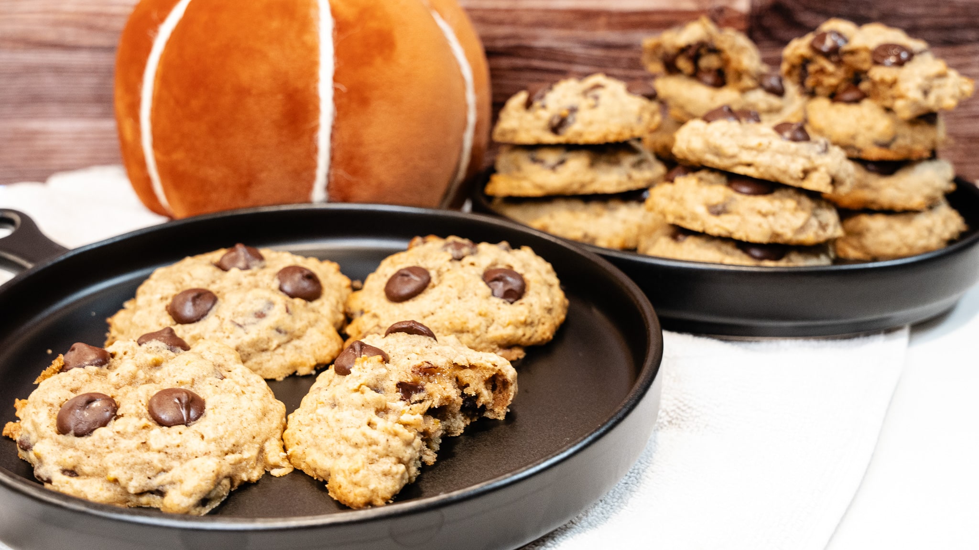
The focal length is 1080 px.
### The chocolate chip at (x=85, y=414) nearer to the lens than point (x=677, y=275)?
yes

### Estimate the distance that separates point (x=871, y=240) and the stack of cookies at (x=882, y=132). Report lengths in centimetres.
4.2

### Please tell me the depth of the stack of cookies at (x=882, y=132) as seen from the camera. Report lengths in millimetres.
405

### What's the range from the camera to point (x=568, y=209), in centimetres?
43.2

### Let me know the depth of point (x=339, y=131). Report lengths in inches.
17.1

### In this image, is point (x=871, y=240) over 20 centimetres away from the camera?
yes

